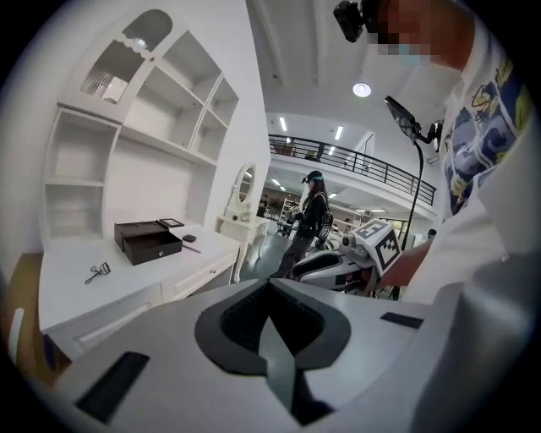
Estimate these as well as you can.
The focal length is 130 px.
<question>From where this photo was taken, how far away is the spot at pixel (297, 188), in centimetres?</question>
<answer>535.7 centimetres</answer>
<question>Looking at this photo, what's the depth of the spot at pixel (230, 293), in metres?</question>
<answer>0.079 metres</answer>
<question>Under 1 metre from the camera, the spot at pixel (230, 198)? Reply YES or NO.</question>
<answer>NO</answer>
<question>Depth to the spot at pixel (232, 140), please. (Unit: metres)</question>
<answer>1.301 metres</answer>
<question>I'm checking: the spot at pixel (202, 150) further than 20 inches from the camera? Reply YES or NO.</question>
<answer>YES</answer>
